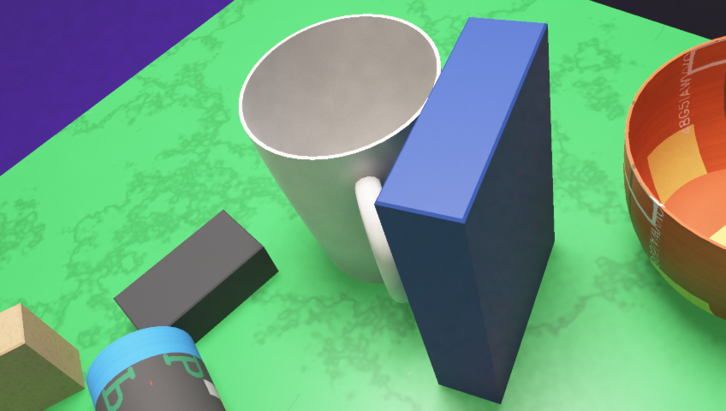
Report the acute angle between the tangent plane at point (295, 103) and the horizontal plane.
Approx. 86 deg.
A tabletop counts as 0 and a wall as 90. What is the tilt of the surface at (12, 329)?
Approx. 0 deg.
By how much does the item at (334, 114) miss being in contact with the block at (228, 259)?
Approx. 23 mm.
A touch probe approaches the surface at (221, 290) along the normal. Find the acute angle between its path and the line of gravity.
Approx. 90 deg.
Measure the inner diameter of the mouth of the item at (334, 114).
Approx. 78 mm.
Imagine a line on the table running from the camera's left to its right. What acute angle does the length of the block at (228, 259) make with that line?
Approx. 42 deg.
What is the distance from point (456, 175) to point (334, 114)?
Approx. 147 mm.
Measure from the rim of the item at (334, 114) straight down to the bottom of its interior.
Approx. 91 mm.
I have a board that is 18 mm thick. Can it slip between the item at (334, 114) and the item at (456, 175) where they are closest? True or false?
False.
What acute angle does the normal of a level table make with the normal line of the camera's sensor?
Approx. 40 deg.
